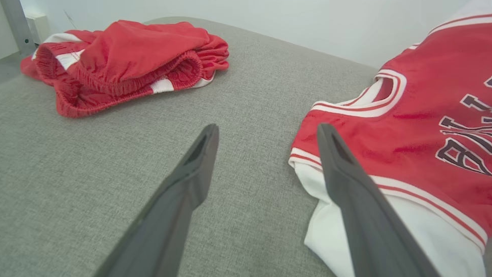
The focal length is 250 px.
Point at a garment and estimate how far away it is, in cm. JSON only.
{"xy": [115, 64], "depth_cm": 20.6}
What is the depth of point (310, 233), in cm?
17.5
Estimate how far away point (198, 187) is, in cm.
8.5
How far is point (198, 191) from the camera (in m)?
0.086
